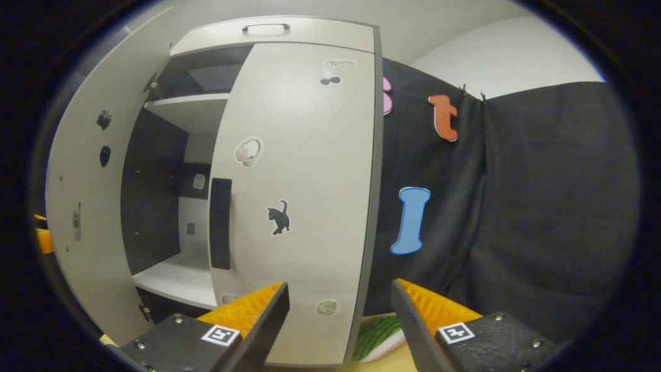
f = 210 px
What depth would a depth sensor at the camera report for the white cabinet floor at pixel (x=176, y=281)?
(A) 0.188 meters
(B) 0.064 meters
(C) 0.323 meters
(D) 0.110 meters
C
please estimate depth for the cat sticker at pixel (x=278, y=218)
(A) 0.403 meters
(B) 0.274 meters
B
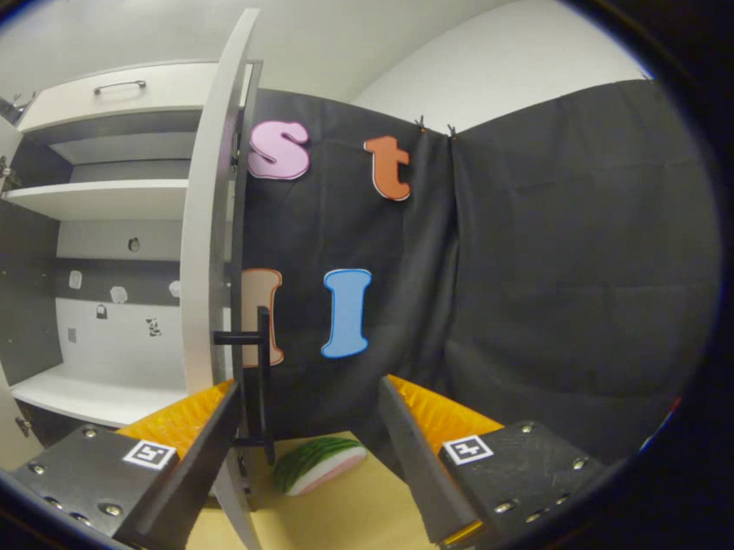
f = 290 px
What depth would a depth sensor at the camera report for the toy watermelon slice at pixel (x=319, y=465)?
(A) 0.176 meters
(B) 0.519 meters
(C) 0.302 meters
B
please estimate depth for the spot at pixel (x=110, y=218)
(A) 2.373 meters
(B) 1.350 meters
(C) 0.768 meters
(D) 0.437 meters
D
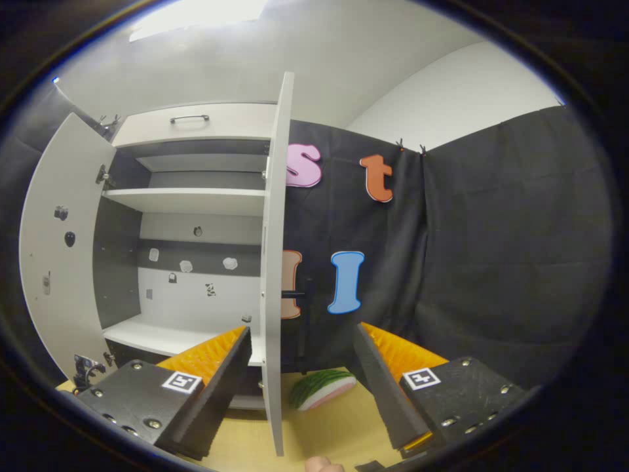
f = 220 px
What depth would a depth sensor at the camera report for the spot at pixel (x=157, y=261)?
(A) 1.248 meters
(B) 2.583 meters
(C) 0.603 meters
C
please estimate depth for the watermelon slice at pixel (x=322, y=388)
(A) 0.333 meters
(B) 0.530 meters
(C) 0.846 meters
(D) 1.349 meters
B
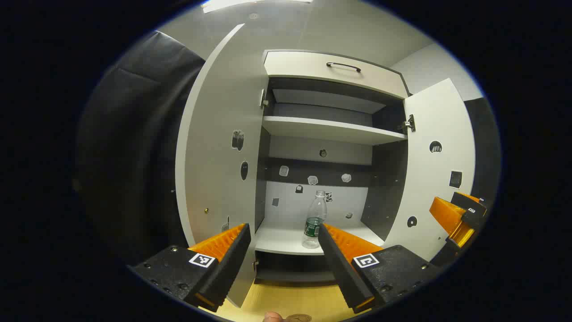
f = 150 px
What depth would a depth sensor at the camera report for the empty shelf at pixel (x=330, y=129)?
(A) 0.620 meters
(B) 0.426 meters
B
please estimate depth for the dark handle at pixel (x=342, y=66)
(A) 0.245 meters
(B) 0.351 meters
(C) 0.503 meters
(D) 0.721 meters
B
